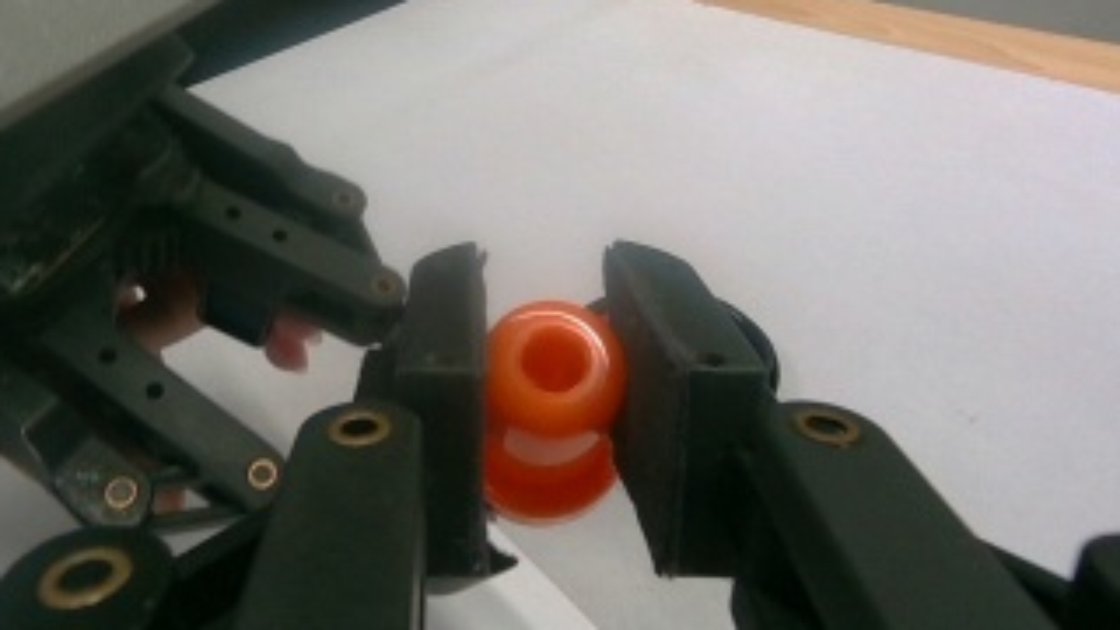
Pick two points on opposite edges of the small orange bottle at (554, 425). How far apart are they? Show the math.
Real size ≈ 2.7 cm
Opposite edges: (554, 302), (554, 519)
Apparent size = 519 − 302 = 217 px
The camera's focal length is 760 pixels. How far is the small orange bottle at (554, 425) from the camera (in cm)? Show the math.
Depth = focal length × real size / apparent size = 760 × 2.7 / 217 = 9.5 cm
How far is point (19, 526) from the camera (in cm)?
23.7
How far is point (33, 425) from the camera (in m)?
0.117
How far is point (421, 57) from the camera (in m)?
0.482
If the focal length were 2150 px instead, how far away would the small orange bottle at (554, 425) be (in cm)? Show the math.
Depth = focal length × real size / apparent size = 2150 × 2.7 / 217 = 26.8 cm
